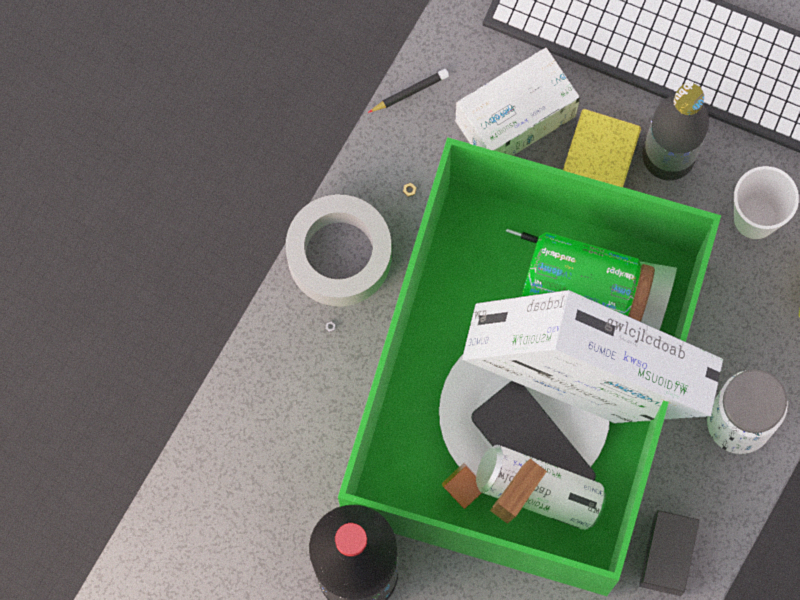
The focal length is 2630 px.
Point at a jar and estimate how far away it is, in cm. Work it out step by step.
Location: (747, 411)
Edge pixels: (719, 392), (775, 430)
Size in the image = √((775 - 719)² + (430 - 392)²) = 68 px
Actual size ≈ 7.1 cm
Distance from the camera = focal length · actual size / size in the image = 2630 · 7.1 / 68 = 274.6 cm
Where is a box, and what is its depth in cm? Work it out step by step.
Location: (592, 357)
Edge pixels: (475, 308), (711, 406)
Size in the image = √((711 - 475)² + (406 - 308)²) = 256 px
Actual size ≈ 26.6 cm
Distance from the camera = focal length · actual size / size in the image = 2630 · 26.6 / 256 = 273.3 cm
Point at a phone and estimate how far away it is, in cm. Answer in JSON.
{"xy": [527, 430], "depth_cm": 284.7}
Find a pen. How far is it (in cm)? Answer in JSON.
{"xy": [411, 90], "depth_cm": 295.7}
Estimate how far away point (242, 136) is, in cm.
367.6
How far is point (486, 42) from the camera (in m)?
2.978
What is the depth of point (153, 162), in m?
3.669
